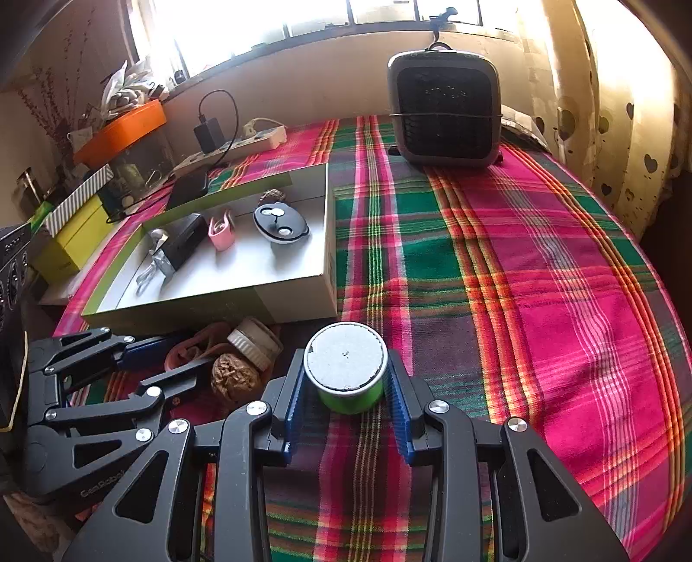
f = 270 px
1. Give me the depth of pixel [398, 199]. (in cm)
22.5
2. Please tell me whether pixel [560, 340] or pixel [428, 201] is farther from the camera.
pixel [428, 201]
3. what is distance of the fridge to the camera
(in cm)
not visible
4. Point to the grey heater, then give the depth in cm.
[446, 113], 20.4 cm
